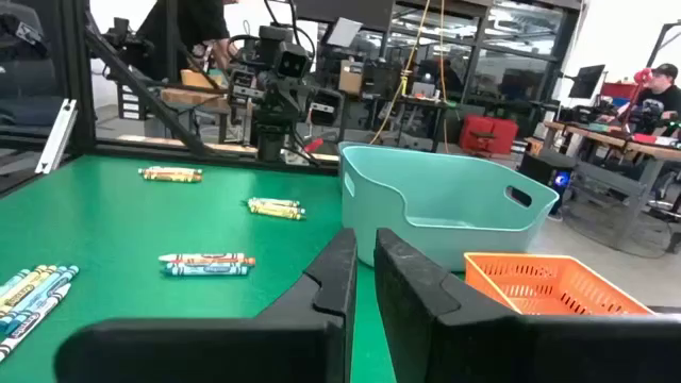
Q1. If the end effector wanted to touch the orange bin at x=537, y=283, how should it shift along each of its own axes? Roughly is fine.
A1. 231 mm right, then 200 mm down, then 254 mm forward

Q2. If the end effector wanted to touch the pale blue crayon at x=176, y=269, how should it shift along each of its own axes? Roughly is fine.
A2. 186 mm left, then 157 mm down, then 220 mm forward

